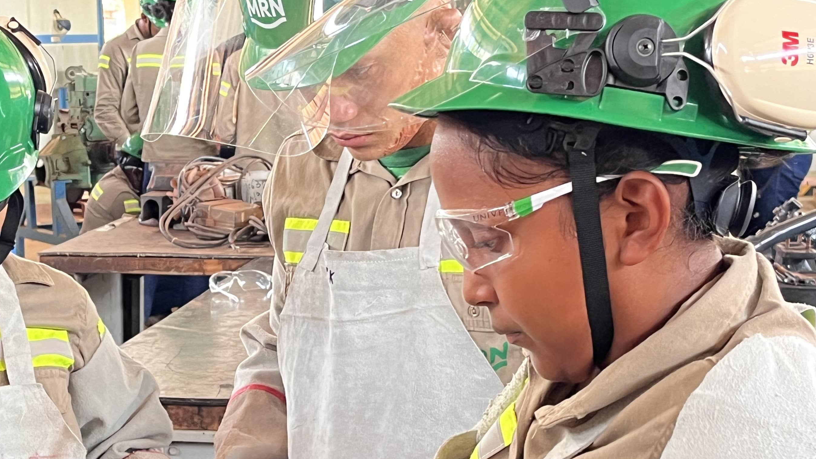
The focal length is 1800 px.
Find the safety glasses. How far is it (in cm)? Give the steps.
Position in the image: (492, 223)
Edge pixels: (441, 245), (696, 160)
Size in pixels = sqrt((696 - 441)**2 + (245 - 160)**2) = 269 px
Real size ~ 17.9 cm
Distance from the camera = focal length * real size / size in pixels = 1800 * 17.9 / 269 = 119.8 cm
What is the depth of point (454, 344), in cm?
171.9
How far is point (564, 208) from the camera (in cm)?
116.6
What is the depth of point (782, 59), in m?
1.135
